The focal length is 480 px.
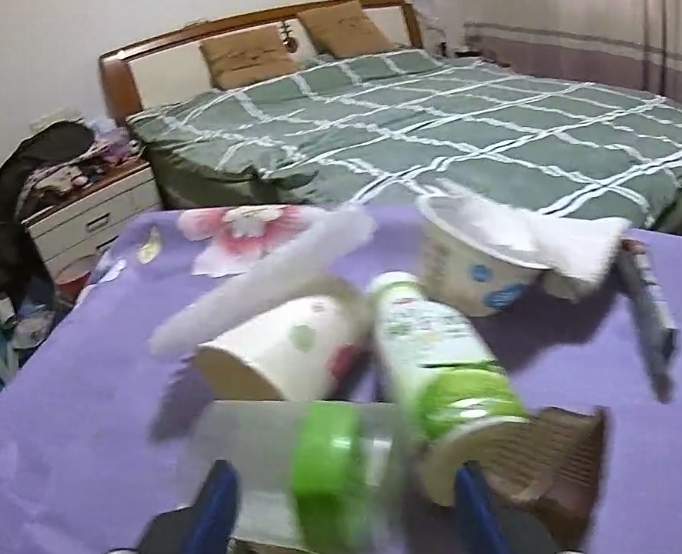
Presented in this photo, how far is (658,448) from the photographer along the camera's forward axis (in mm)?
196

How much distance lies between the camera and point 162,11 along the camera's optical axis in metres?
1.986

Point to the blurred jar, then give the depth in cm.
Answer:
[325, 475], 13.4 cm

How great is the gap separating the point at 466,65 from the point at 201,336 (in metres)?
2.557

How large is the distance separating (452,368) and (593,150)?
1097mm

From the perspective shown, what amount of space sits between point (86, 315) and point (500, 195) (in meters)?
0.740

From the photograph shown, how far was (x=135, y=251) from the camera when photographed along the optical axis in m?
0.466

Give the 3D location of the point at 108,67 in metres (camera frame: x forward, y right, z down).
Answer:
(1.879, -1.072, -1.027)

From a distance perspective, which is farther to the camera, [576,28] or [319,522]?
[576,28]

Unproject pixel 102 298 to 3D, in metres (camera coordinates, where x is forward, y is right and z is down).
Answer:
(0.399, -0.219, 0.014)

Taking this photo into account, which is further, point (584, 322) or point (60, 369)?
point (60, 369)

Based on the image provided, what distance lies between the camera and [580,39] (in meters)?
2.444

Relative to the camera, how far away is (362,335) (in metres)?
0.269

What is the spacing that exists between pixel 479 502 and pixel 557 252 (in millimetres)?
233

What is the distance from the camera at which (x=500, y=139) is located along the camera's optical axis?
1180 mm

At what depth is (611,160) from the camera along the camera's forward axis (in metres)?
0.972

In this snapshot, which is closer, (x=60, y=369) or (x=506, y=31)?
(x=60, y=369)

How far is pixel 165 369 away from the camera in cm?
31.0
